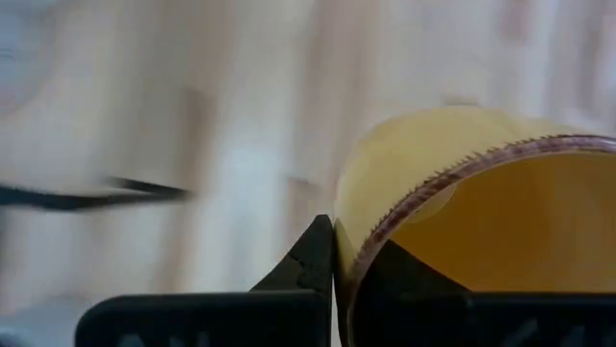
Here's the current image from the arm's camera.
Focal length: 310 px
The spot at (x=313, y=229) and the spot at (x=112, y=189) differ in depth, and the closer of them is the spot at (x=313, y=229).
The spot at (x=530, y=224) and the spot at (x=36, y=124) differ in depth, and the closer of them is the spot at (x=530, y=224).
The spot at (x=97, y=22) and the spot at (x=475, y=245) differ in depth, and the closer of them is the spot at (x=475, y=245).
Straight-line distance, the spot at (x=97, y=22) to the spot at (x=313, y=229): 0.412 metres.
